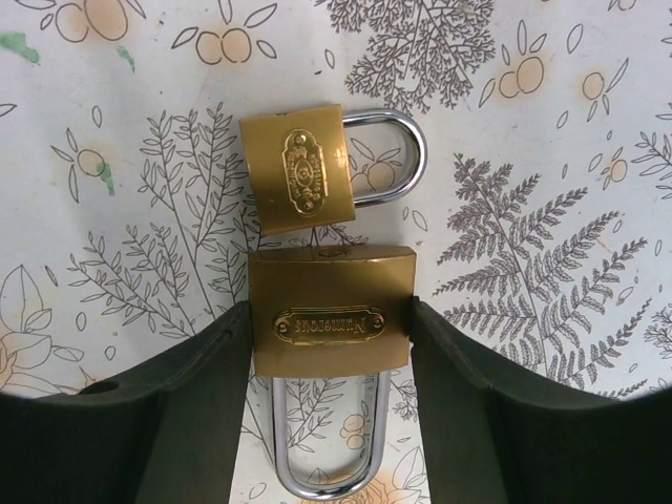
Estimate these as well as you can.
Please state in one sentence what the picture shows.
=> The picture shows two brass-coloured padlocks on a botanical-patterned surface, with a pair of dark gripper fingers on either side of one of them.
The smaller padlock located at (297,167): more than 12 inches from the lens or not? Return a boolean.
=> false
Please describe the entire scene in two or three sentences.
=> Two padlocks rest on a pale surface decorated with line drawings of ferns, leaves and round orange fruits. The lower padlock lies between two dark gripper fingers with its shackle pointing towards the bottom of the image, while the upper one has its shackle pointing to the right. A few green marks are visible on the surface towards the upper left.
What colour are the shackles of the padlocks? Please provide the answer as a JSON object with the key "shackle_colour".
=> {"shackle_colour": "silver"}
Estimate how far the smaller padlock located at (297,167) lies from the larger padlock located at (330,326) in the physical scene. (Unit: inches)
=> 2.1
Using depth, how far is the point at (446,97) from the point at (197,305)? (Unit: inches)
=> 4.4
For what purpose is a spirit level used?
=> A spirit level is used to check whether a surface is exactly horizontal or vertical.
